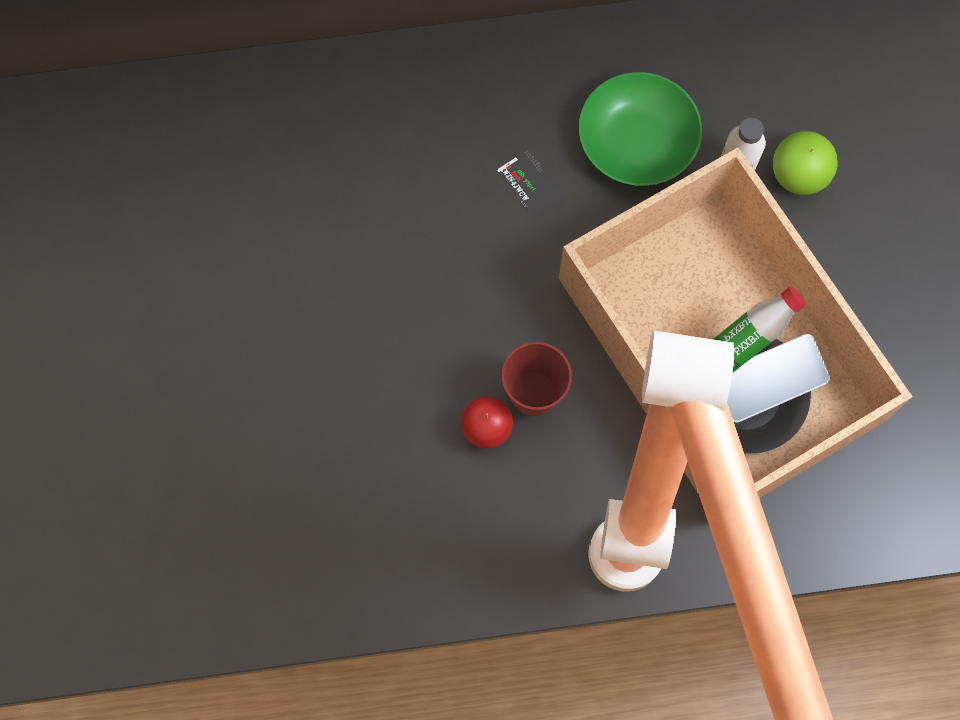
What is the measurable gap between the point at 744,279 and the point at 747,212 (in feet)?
0.288

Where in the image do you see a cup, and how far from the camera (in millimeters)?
(536, 377), 1970 millimeters

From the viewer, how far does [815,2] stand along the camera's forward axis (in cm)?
212.4

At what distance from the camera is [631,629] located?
8.896 feet

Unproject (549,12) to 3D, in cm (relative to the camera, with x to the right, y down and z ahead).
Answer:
(9.6, -48.2, 211.9)

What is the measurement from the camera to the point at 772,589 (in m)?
1.445

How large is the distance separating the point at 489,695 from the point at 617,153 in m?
1.080

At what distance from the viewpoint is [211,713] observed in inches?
105.13

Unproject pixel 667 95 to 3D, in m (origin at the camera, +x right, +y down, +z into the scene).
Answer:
(0.253, -0.357, 2.063)

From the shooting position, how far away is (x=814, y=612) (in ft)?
8.925

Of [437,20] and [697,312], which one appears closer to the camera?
[697,312]

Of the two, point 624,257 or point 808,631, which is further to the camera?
point 808,631

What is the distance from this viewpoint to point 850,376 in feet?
6.455

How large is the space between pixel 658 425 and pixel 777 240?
53.5 cm

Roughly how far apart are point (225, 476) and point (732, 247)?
725 millimetres

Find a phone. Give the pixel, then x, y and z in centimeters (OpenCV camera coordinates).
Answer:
(776, 377), at (37.4, 2.2, 193.1)

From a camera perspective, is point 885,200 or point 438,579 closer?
point 438,579

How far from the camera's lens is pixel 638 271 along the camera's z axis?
2012mm

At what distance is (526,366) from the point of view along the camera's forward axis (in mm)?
1952
